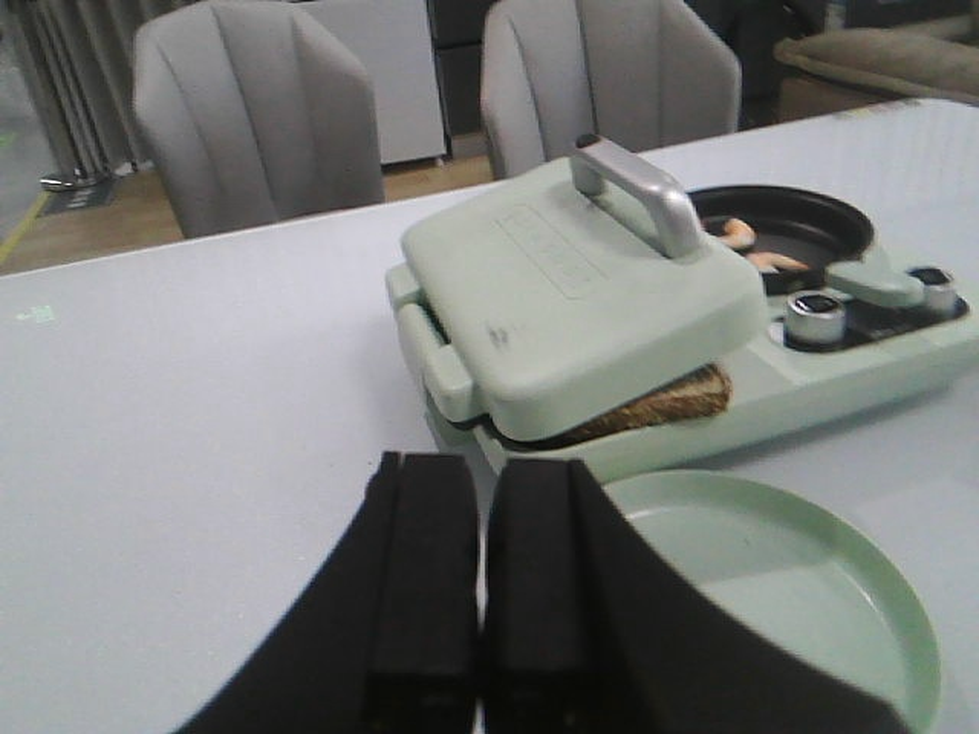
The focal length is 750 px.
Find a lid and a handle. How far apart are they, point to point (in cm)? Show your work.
Lid: pixel (572, 291), depth ≈ 43.2 cm
Handle: pixel (600, 159), depth ≈ 47.4 cm
Difference across the image ≈ 8.8 cm
Depth difference = 47.4 - 43.2 = 4.2 cm
Total distance = sqrt(difference across the image^2 + depth difference^2) = sqrt(8.8^2 + 4.2^2) = 9.8 cm
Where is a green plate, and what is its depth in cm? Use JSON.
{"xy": [783, 565], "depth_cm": 38.4}
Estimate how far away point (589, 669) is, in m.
0.077
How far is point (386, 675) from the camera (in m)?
0.073
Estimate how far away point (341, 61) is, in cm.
162.0
